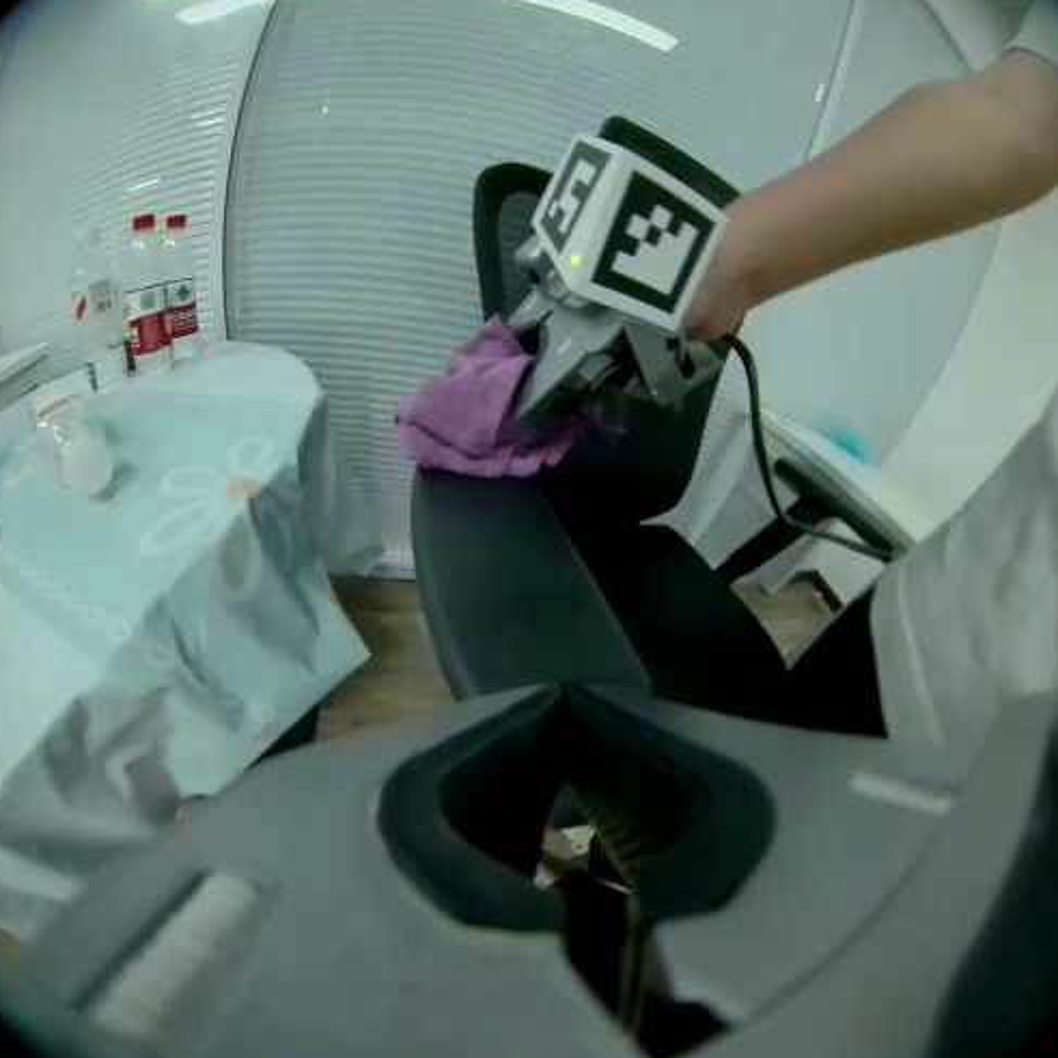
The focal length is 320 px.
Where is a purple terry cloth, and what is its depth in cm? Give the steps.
Location: (457, 423)
Endpoints: (442, 375), (533, 473)
Span in pixels = sqrt((533 - 442)**2 + (473 - 375)**2) = 134 px
True span ~ 8.9 cm
Distance from the camera = focal length * true span / span in pixels = 320 * 8.9 / 134 = 21.3 cm
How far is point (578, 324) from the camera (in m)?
0.155
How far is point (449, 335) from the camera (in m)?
0.581
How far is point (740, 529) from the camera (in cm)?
118.8
